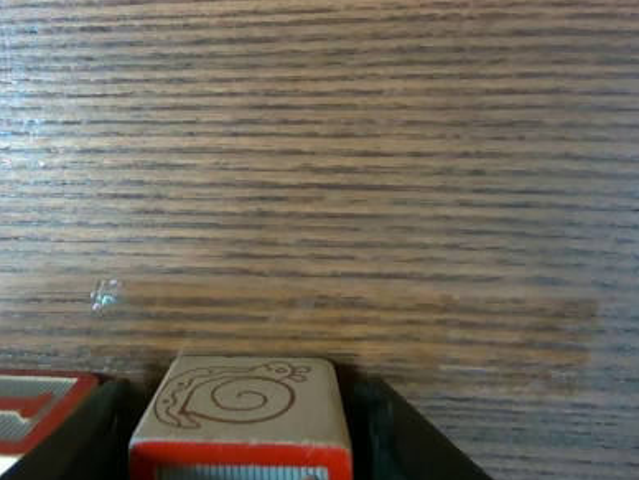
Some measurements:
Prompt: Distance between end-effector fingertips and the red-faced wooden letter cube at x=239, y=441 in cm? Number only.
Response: 2.3

